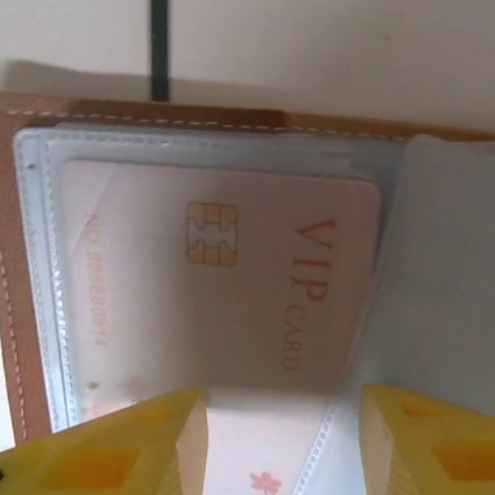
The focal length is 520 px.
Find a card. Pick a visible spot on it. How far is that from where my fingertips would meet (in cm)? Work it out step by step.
Where the fingertips would meet: at (283, 415), depth ≈ 9.3 cm
Card: at (222, 282), depth ≈ 9.4 cm
Forward = object depth - fingertip depth = 9.4 - 9.3 = 0.1 cm
Right of the fingertips ≈ -1.1 cm
Down from the fingertips ≈ -2.4 cm
Distance = sqrt(forward^2 + right^2 + down^2) = sqrt(0.1^2 + (-1.1)^2 + (-2.4)^2) = 2.6 cm
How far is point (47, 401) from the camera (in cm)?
11.5
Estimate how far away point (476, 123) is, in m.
0.087
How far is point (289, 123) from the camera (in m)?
0.091
